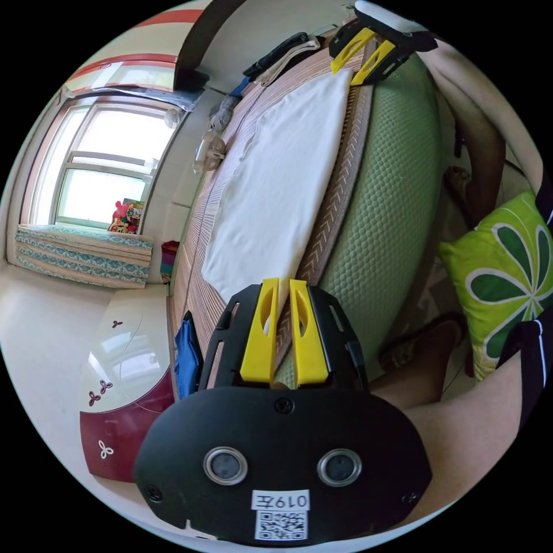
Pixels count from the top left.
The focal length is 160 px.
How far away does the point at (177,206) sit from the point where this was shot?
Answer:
About 2.53m.
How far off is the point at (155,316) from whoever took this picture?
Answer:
About 2.05m.
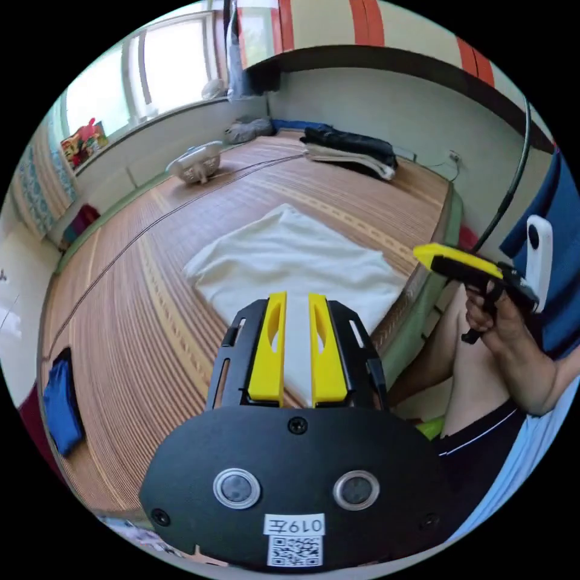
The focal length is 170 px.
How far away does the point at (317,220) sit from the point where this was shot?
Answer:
About 0.66m.
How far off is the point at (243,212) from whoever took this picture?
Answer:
About 0.72m.
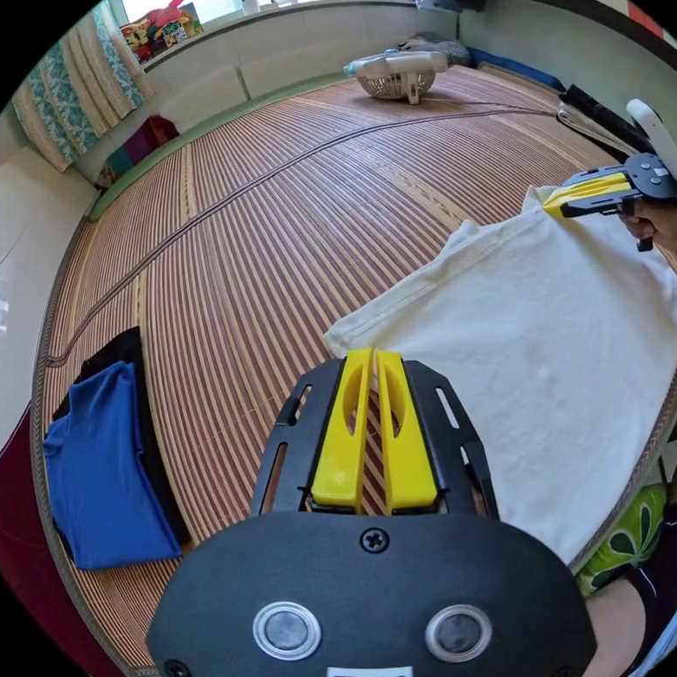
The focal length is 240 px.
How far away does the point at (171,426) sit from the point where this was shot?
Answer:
About 0.44m.
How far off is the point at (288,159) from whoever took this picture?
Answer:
About 0.74m.
